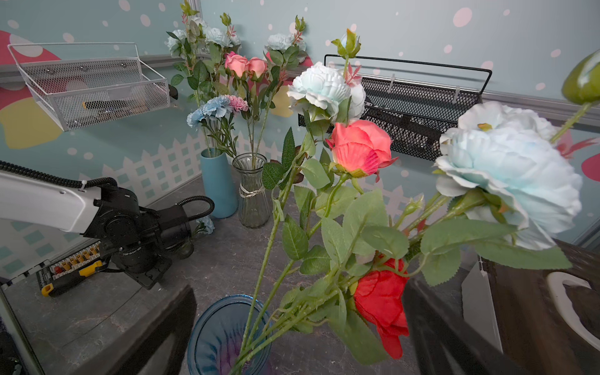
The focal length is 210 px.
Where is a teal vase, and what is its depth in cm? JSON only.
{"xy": [219, 188], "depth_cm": 65.8}
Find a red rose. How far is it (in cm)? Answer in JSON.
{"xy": [380, 289], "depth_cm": 17.6}
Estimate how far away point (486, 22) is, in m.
0.43
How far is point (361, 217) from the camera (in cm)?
18.1
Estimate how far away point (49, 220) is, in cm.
29.5
